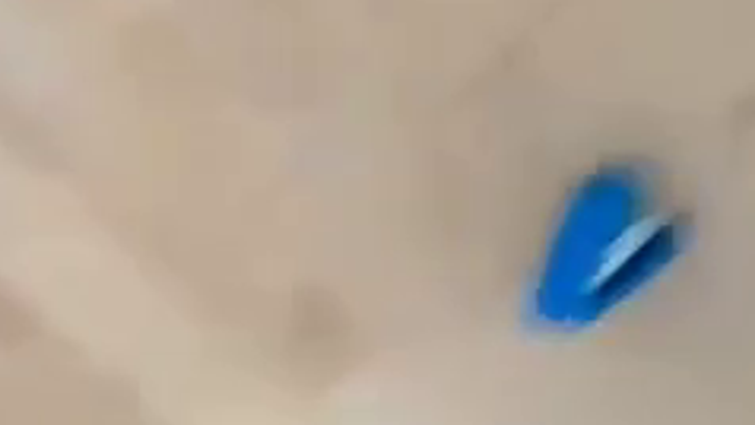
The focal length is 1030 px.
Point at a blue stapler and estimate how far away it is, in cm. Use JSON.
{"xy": [591, 245], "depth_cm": 24.1}
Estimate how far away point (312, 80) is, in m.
0.251
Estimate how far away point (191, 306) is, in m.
0.297
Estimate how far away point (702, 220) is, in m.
0.245
